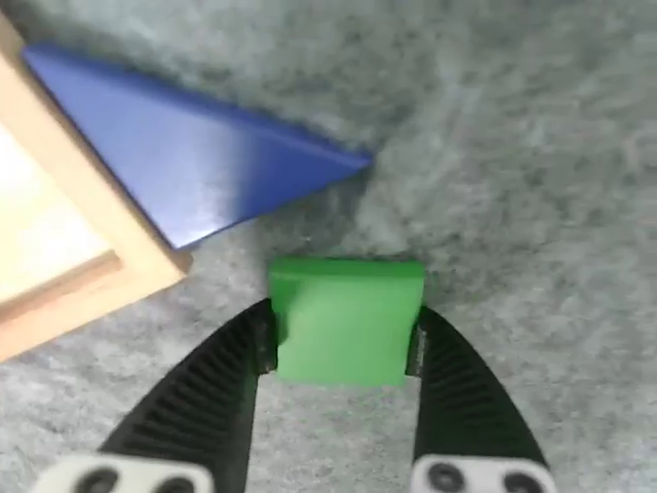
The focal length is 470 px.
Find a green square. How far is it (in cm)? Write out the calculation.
Location: (344, 318)
Edge pixels: (264, 318), (425, 325)
Span in pixels = √((425 − 264)² + (325 − 318)²) = 161 px
Physical span ≈ 4.0 cm
Depth = focal length × physical span / span in pixels = 470 × 4.0 / 161 = 11.7 cm
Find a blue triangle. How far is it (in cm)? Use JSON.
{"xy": [194, 174], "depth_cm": 10.1}
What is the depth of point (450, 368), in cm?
10.1
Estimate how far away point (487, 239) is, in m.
0.112
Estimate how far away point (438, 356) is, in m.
0.105
